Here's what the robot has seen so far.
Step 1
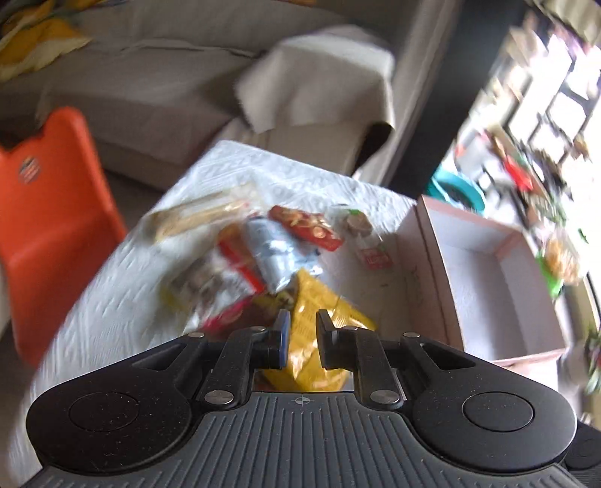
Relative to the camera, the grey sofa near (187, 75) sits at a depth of seventy-five centimetres.
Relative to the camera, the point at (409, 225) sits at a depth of thirty-two centimetres.
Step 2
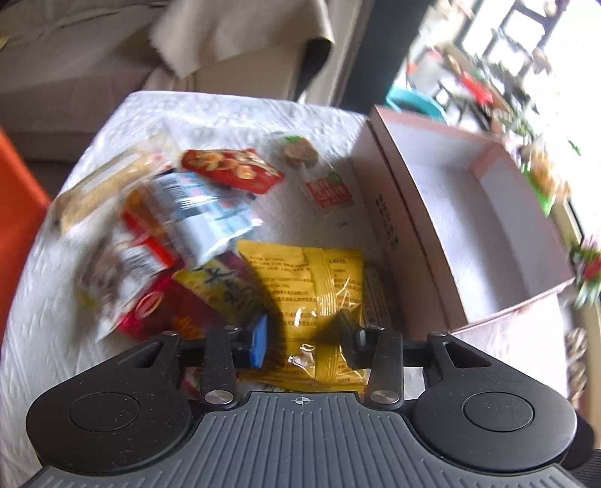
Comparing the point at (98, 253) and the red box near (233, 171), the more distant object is the red box near (233, 171).
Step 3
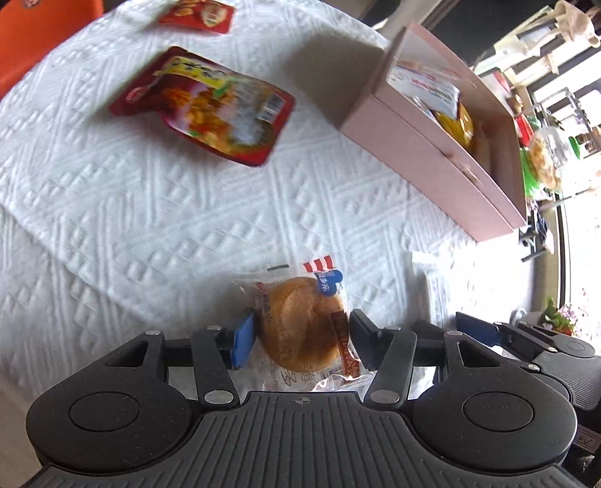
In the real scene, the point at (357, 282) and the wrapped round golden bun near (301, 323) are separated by nine centimetres, point to point.
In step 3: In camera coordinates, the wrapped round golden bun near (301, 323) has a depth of thirteen centimetres.
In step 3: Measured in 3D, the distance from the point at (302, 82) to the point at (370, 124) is eight centimetres.
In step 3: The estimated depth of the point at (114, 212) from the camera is fifteen centimetres.
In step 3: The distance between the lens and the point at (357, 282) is twenty centimetres.
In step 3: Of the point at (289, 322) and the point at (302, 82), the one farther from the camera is the point at (302, 82).
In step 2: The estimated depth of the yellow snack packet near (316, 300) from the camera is thirteen centimetres.
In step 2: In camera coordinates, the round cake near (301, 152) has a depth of twenty-six centimetres.
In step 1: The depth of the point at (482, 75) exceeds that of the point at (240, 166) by thirty-seven centimetres.
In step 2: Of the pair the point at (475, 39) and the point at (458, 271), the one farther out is the point at (475, 39).
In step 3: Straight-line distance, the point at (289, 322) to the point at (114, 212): thirteen centimetres.
